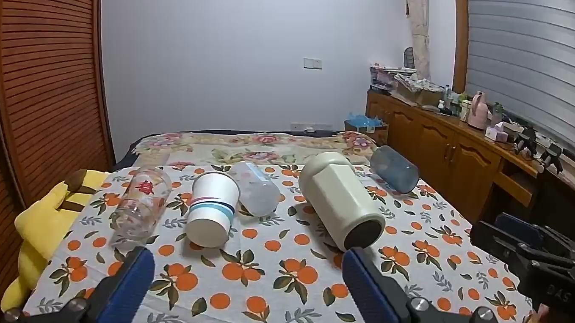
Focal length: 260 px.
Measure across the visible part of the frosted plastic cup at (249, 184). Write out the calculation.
Real span ~ 9.6 cm
Endpoints: (232, 165), (273, 211)
Span in pixels = sqrt((273 - 232)**2 + (211 - 165)**2) = 62 px
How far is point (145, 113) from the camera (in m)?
2.143
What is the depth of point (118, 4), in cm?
164.2
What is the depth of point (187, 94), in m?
2.114
